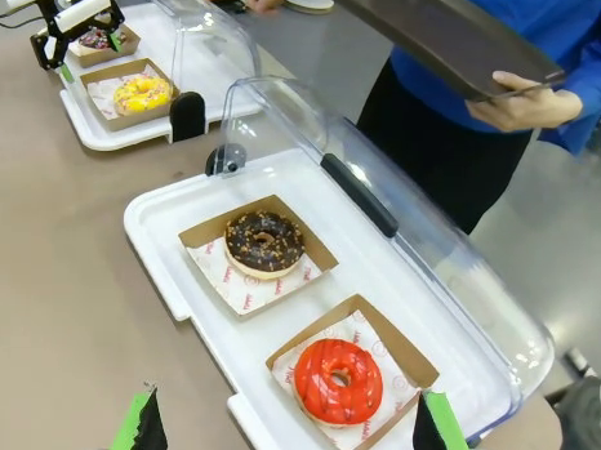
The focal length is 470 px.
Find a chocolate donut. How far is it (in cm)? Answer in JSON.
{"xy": [262, 241], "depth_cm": 54.0}
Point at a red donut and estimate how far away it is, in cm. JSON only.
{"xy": [337, 377], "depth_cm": 45.5}
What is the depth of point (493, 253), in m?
1.979
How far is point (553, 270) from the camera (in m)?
1.993
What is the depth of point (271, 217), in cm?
56.6
